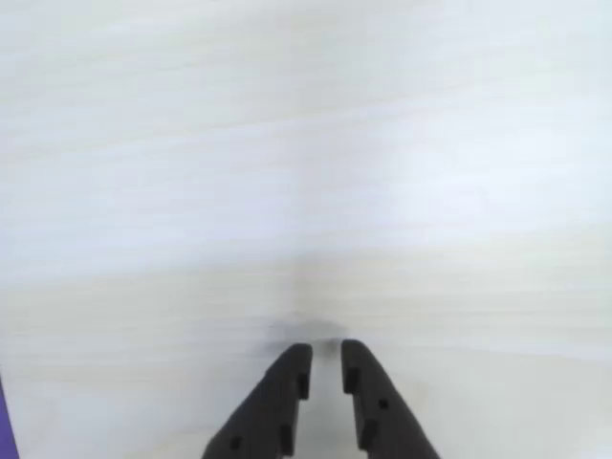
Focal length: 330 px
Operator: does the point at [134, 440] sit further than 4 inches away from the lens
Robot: Yep
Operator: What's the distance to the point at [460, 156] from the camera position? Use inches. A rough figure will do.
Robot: Depth: 5 inches.
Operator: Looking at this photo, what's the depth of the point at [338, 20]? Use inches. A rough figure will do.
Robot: It's about 5 inches away.
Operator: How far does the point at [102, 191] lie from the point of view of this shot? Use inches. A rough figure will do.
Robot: 5 inches from the camera.
